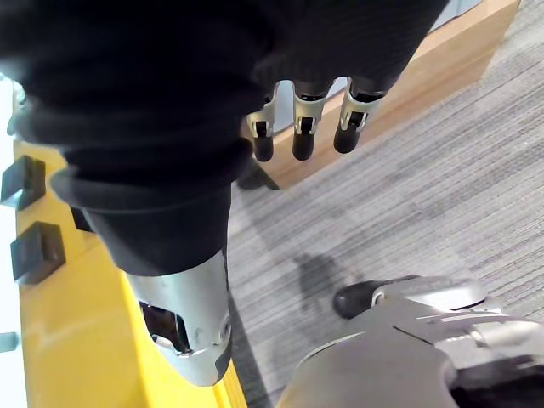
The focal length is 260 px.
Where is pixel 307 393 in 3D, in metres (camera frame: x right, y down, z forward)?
(0.020, 0.088, 0.125)

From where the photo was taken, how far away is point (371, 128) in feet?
2.021

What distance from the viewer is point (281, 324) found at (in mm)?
625

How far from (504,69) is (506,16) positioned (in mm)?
185

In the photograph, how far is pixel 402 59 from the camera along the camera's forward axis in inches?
2.98

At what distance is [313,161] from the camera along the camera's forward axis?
633 millimetres

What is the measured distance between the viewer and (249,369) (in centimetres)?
62.6

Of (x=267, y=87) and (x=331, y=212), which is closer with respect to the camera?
(x=267, y=87)

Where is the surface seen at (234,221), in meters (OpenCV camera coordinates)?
(-0.092, 0.025, 0.747)

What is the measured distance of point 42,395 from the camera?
0.549m

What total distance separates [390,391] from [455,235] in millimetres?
556

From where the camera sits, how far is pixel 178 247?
0.062 m

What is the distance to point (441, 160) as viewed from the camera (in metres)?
0.590

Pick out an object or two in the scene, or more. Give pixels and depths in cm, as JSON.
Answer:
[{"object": "brown box", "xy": [451, 52], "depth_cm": 49.7}, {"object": "grey floor", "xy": [425, 195], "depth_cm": 58.3}]

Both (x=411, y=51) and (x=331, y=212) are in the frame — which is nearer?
(x=411, y=51)

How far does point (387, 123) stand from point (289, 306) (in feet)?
1.658

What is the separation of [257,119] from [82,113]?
11.2 cm

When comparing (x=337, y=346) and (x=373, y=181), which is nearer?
(x=337, y=346)
